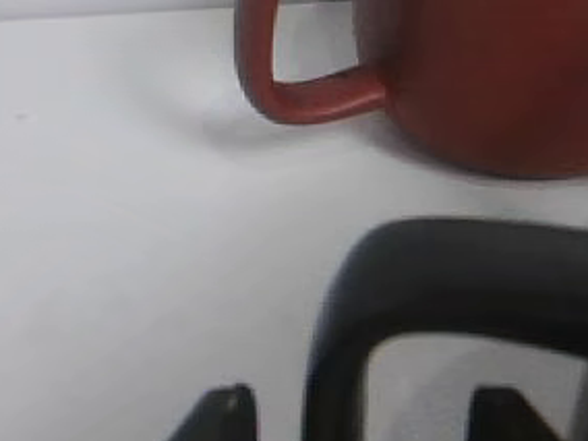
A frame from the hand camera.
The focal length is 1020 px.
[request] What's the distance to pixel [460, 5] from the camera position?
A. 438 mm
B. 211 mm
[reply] B
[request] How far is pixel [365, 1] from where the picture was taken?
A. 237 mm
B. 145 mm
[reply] A
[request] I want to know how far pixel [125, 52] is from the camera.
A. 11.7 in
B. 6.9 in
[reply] A
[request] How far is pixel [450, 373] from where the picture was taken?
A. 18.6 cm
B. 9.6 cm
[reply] A
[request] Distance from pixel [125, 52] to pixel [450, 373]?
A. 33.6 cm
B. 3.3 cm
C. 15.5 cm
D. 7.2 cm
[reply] C
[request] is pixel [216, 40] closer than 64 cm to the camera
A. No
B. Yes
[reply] B
